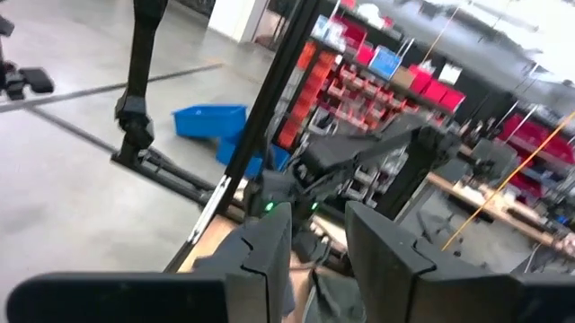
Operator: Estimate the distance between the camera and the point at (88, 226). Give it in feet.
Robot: about 4.7 ft
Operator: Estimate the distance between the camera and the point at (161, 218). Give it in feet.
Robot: about 5.5 ft
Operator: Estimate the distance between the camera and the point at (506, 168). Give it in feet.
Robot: about 8.9 ft
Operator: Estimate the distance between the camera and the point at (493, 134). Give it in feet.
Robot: about 14.3 ft
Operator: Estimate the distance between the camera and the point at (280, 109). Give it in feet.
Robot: about 9.0 ft
